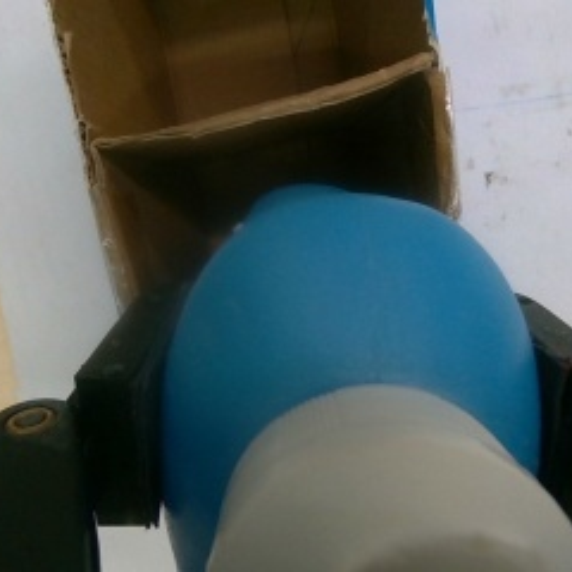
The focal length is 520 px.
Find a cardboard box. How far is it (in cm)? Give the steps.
Pixel: (227, 125)
Edges: (90, 150), (441, 72)
Size in the image = √((441 - 90)² + (150 - 72)²) = 360 px
Actual size ≈ 9.9 cm
Depth = focal length · actual size / size in the image = 520 · 9.9 / 360 = 14.3 cm
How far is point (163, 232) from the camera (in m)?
0.205
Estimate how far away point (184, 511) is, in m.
0.074
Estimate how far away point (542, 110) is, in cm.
29.9
